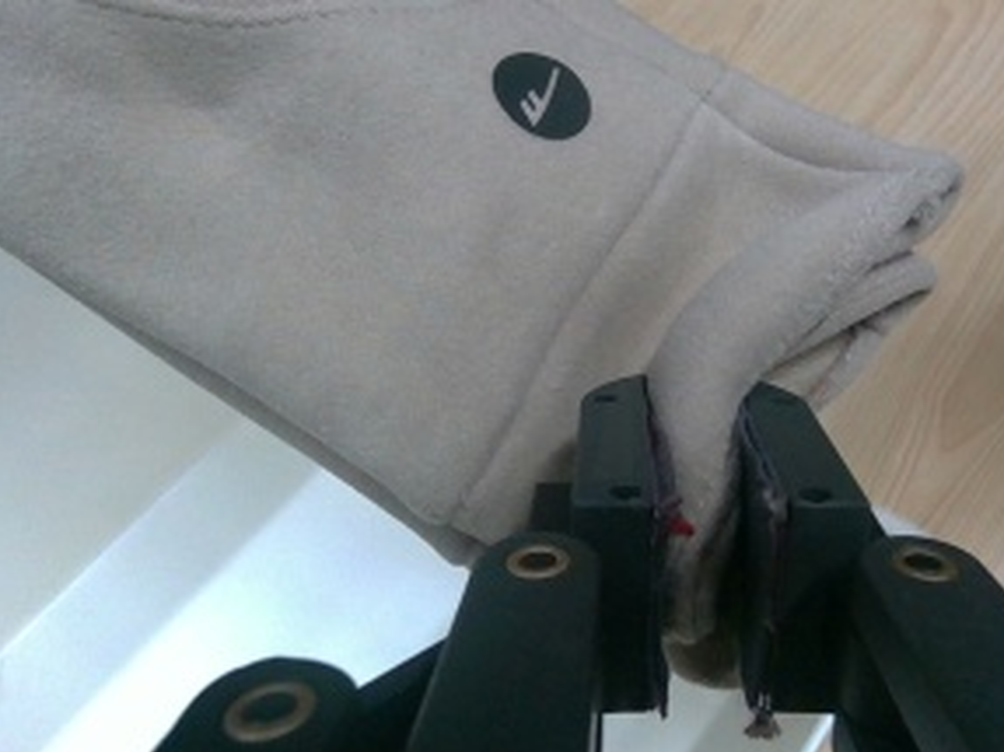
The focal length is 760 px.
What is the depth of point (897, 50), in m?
0.435
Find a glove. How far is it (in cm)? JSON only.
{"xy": [428, 211], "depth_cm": 13.4}
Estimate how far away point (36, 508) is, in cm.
28.8
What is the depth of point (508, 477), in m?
0.122
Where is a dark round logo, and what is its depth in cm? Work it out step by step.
Position in the image: (540, 92)
Edges: (507, 60), (579, 131)
Span in the image = √((579 - 507)² + (131 - 60)²) = 101 px
Actual span ≈ 2.1 cm
Distance = focal length · actual span / span in the image = 760 · 2.1 / 101 = 15.8 cm
